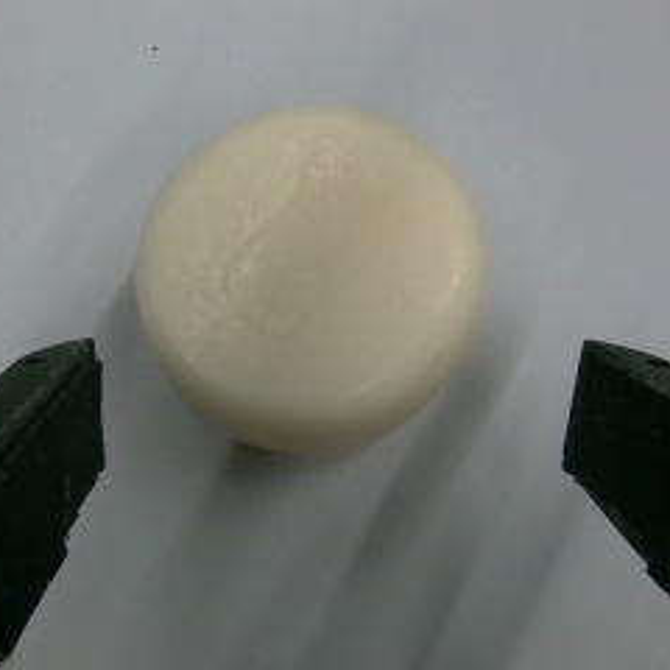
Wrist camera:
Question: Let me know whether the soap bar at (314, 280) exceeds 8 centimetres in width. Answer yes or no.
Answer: No

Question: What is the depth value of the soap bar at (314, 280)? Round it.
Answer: I'd estimate 10 centimetres.

